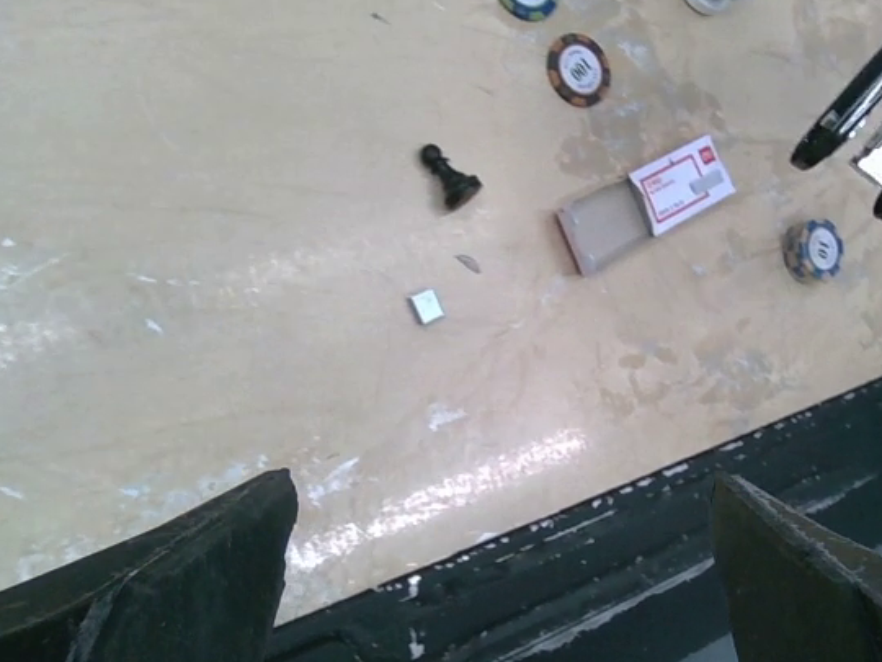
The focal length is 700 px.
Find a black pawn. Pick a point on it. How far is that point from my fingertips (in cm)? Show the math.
Where the fingertips would meet: pixel (502, 486), depth ≈ 14.8 cm
Black pawn: pixel (459, 183), depth ≈ 33.9 cm
Forward = object depth − fingertip depth = 33.9 − 14.8 = 19.1 cm
Right of the fingertips ≈ -3.1 cm
Down from the fingertips ≈ -11.4 cm
Straight-line distance = √(forward² + right² + down²) = √(19.1² + (-3.1)² + (-11.4)²) = 22.5 cm
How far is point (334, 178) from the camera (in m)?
0.327
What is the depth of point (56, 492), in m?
0.277
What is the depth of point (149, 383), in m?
0.292
